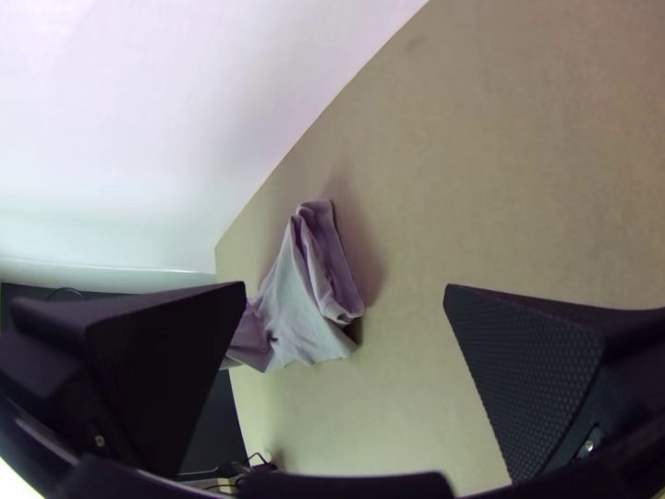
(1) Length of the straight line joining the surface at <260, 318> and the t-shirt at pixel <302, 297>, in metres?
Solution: 0.199m
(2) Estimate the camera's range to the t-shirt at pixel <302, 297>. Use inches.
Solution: 17.6in
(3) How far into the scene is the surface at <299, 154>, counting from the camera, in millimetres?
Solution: 516mm
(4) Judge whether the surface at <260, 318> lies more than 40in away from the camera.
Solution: no
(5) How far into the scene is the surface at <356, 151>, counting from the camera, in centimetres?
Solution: 38.7cm
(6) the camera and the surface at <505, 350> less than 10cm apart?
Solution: yes
